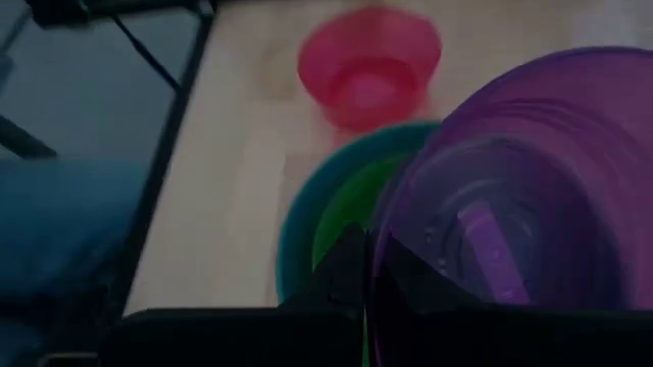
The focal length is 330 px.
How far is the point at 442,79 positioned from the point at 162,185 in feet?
0.918

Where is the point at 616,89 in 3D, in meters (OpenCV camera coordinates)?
(0.091, -0.030, 0.103)

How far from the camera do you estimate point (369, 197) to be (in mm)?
186

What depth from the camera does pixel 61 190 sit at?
334mm

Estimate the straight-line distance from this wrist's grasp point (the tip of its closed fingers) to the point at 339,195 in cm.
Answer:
7.5

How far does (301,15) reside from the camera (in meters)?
0.384

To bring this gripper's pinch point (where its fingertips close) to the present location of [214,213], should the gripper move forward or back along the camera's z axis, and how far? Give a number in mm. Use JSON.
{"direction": "forward", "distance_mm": 177}

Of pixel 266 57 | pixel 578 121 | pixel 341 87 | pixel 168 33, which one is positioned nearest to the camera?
pixel 578 121

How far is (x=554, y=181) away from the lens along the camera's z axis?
12.3cm

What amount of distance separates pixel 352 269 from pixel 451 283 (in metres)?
0.021

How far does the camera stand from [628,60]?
0.318 ft

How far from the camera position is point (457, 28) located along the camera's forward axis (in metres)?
0.328

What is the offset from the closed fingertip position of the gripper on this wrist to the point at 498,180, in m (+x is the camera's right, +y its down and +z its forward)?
(0.053, -0.020, 0.013)

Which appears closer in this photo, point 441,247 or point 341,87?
point 441,247

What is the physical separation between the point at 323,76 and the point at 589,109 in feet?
0.792

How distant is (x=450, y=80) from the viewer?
0.987ft

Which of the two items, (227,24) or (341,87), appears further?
(227,24)

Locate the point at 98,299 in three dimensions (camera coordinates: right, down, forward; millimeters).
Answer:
(-183, 91, 260)

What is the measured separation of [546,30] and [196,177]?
1.165 ft

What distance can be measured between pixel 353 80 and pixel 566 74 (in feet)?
0.774

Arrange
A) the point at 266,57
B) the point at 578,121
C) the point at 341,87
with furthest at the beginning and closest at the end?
the point at 266,57
the point at 341,87
the point at 578,121

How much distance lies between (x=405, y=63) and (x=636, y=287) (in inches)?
9.68

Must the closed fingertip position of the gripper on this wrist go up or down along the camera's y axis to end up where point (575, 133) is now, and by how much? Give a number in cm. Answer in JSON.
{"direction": "up", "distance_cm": 3.7}

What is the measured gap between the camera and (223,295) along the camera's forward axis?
0.252 meters

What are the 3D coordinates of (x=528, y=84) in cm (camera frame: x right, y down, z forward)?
(6.3, -3.2, 10.2)

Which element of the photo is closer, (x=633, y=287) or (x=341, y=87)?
(x=633, y=287)

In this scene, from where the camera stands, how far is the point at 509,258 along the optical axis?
0.127m
